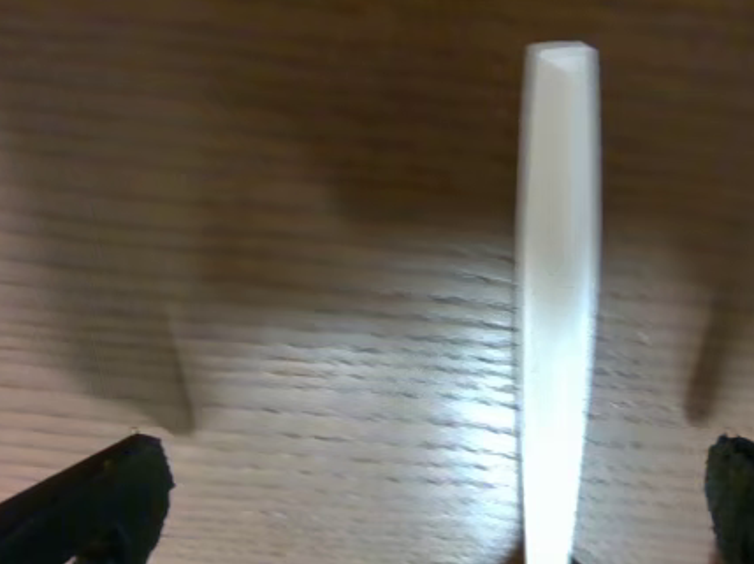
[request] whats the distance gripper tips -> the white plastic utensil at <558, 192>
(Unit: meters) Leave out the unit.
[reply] 0.050
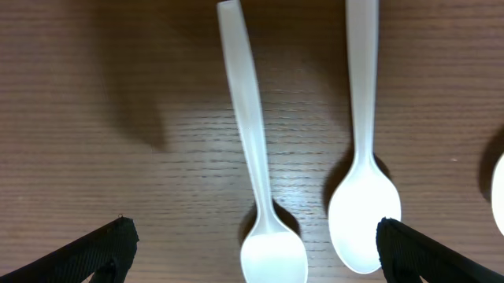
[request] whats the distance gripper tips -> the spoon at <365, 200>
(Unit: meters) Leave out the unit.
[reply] 0.072
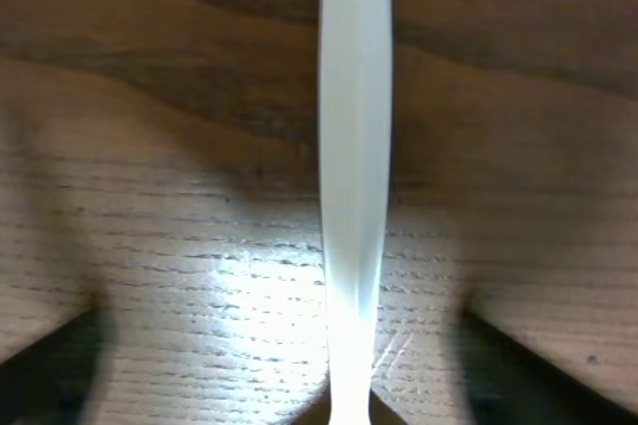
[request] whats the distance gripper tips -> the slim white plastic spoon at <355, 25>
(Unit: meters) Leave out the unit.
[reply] 0.064
